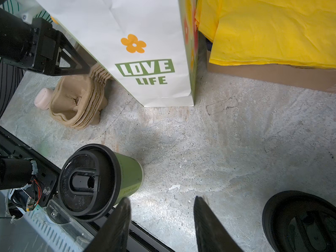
Please estimate the fingertips' distance from the cardboard box near (281,74).
26.4 centimeters

